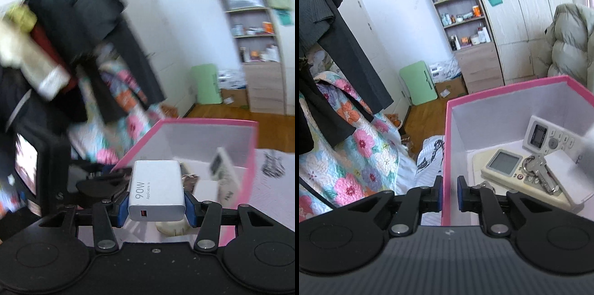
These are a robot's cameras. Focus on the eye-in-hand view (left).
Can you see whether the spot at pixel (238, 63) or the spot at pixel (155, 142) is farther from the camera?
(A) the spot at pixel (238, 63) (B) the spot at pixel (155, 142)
A

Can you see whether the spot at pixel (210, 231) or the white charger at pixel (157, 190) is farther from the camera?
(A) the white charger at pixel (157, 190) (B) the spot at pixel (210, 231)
A

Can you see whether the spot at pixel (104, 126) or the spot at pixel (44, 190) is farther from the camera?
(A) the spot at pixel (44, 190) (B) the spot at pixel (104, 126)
B

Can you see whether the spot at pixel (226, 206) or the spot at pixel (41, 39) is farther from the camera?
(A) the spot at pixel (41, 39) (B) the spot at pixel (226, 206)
A

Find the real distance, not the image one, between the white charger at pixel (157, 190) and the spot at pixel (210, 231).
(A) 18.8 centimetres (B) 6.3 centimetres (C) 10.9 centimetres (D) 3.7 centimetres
B

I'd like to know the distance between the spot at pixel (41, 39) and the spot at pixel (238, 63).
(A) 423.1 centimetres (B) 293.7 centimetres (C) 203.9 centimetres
C

